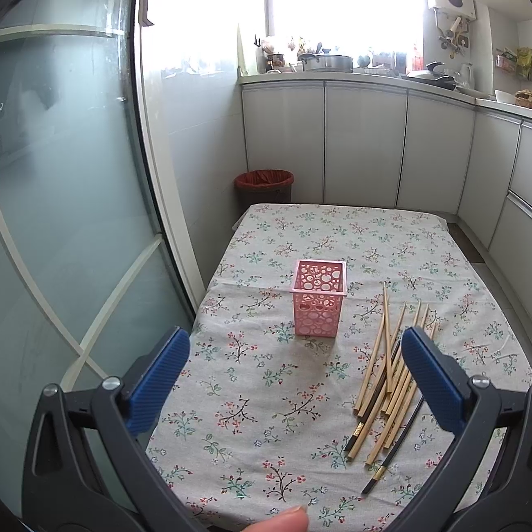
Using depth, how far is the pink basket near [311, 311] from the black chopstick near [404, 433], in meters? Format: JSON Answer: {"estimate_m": 0.221}
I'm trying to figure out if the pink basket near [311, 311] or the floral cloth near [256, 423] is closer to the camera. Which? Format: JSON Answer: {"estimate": "floral cloth"}
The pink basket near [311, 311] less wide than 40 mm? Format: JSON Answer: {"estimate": false}
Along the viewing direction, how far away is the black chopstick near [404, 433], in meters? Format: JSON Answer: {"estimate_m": 0.243}
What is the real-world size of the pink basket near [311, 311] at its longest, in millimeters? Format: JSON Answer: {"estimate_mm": 119}
